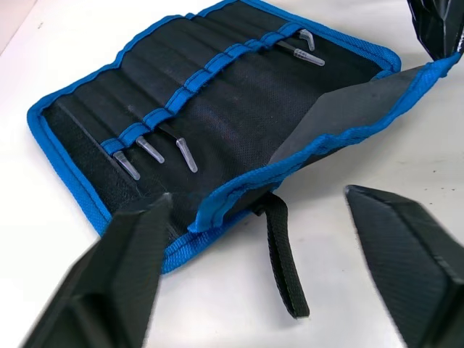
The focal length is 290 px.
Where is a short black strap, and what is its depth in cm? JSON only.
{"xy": [285, 254], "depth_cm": 12.9}
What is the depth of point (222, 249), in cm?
14.5
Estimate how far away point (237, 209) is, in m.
0.14
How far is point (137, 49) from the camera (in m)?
0.23
